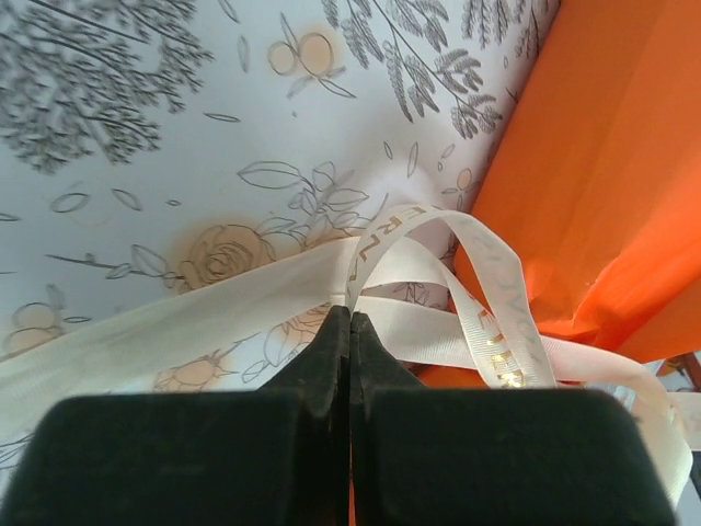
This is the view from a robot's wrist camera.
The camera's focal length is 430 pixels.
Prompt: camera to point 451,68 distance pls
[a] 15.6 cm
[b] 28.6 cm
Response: a

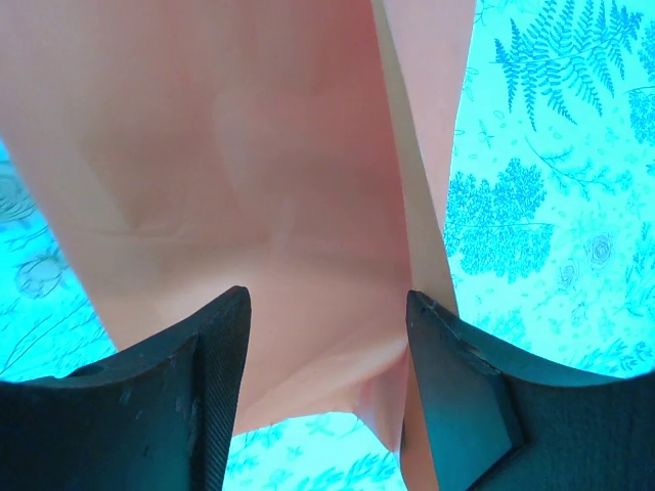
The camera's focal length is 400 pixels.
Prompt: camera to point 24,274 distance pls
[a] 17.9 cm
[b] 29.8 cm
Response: a

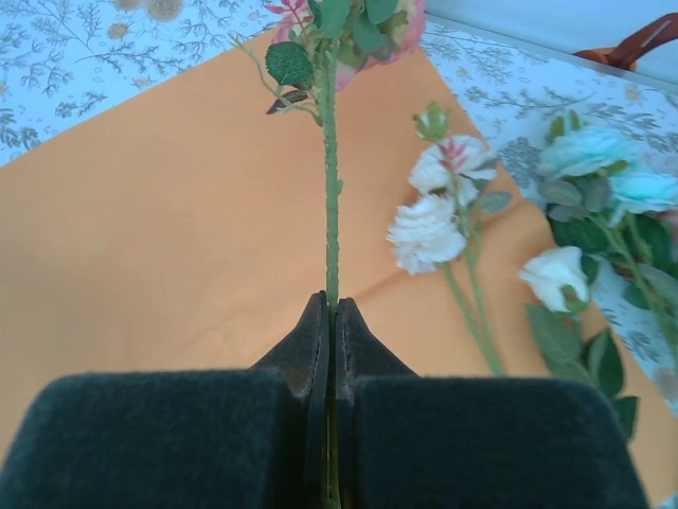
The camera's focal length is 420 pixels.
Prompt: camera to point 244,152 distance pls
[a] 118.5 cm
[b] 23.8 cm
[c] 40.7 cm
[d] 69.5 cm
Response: c

